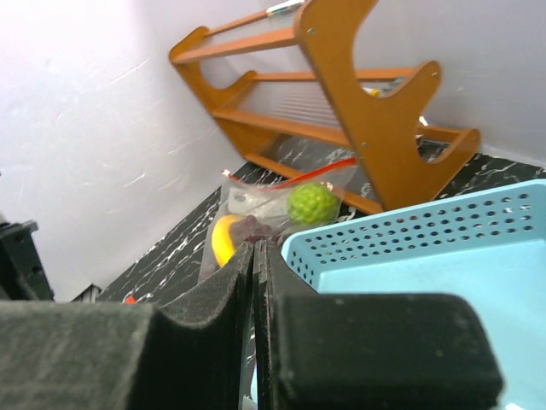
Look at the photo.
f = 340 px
Is the bumpy lime-green ball too wide to fit between gripper fingers that open to 3 cm? Write 1 for yes and 0 for no.
Answer: 1
If the light-blue basket located at 474,247 were picked up and set down at the bumpy lime-green ball, which way would it have moved across the image: left or right?
Answer: left
